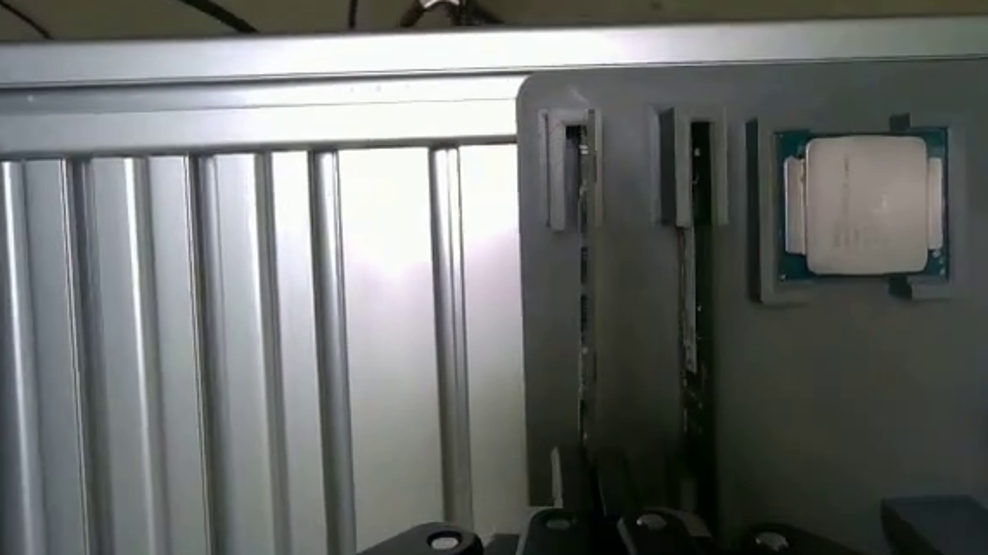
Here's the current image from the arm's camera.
Prompt: Based on this photo, what's the distance between the processor at <866, 208> and the grey tray at <848, 415>? A rough figure will do. Say it as you would aloud.
Response: Sixty-nine millimetres.

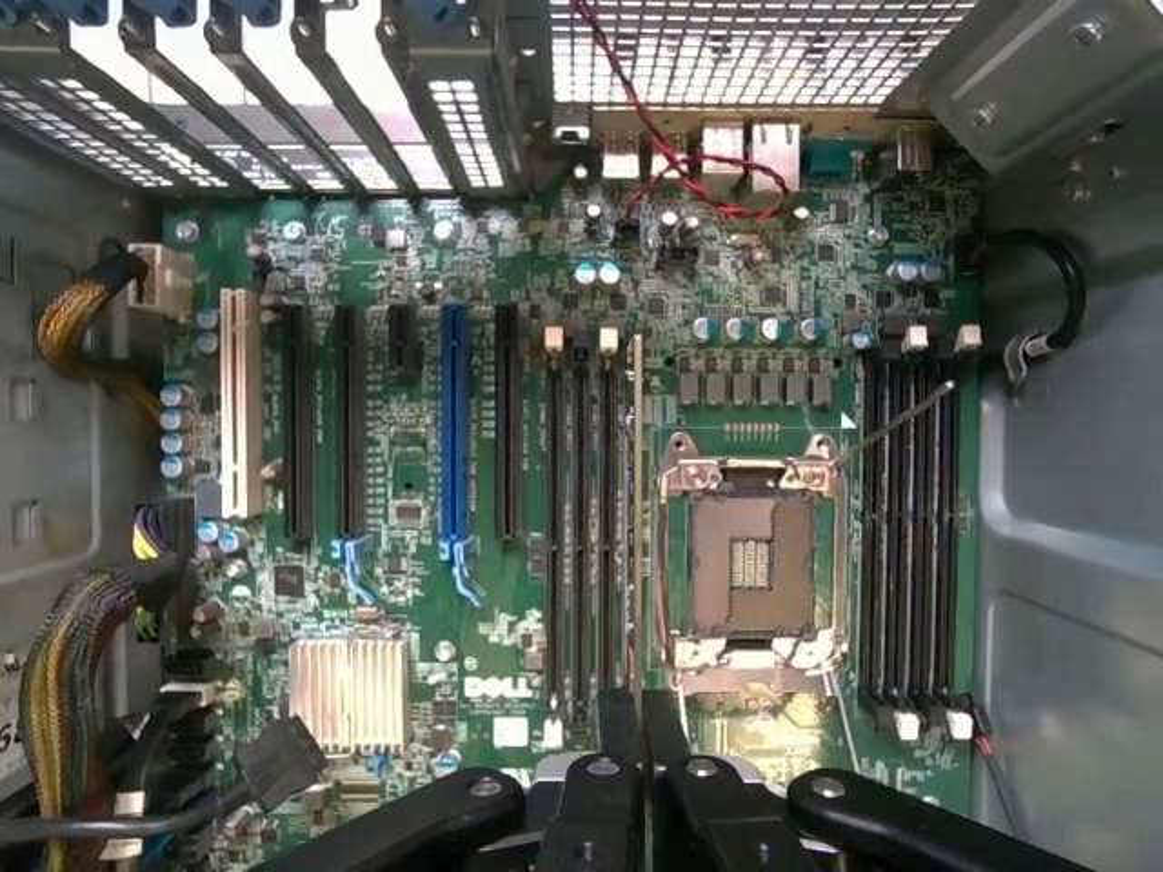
Prompt: Based on this photo, what's the distance between the vent grille at <727, 46> and the heatsink at <346, 691>? A rough figure will do. Say it as you would aloud.
Response: Two hundred sixty-one millimetres.

